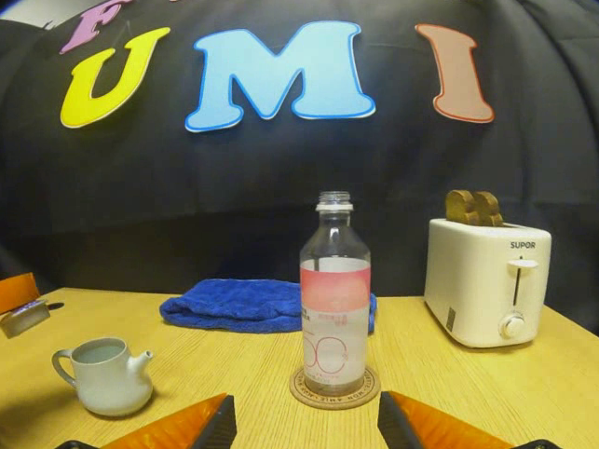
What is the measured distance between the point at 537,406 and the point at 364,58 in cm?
68.5

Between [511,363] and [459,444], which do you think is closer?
[459,444]

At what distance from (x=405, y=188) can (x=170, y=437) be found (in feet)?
1.721

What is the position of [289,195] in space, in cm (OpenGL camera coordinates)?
(-1.8, 5.9, -52.0)

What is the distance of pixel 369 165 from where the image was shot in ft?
1.680

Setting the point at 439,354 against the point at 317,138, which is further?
the point at 317,138

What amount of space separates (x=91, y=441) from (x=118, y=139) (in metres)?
0.610

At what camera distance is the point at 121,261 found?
55.9cm

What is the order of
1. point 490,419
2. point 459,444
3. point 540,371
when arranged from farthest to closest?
point 540,371 → point 490,419 → point 459,444

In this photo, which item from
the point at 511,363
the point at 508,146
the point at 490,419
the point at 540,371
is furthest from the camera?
the point at 508,146

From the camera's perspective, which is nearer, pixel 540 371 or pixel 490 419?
pixel 490 419

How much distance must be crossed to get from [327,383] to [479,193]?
344 millimetres

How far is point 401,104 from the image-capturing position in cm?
51.0

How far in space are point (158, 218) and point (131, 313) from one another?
0.695ft

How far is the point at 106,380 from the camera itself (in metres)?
0.172

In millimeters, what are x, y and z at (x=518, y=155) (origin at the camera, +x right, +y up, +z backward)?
(464, 196, -497)

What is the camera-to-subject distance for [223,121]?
20.37 inches

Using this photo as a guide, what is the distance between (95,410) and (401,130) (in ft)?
2.073

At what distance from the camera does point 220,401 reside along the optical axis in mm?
118

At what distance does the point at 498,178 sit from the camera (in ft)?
1.651

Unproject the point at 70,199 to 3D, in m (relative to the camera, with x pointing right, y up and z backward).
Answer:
(-0.541, 0.096, -0.548)

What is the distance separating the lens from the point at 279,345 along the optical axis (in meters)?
0.338

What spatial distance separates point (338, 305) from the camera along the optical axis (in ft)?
0.698
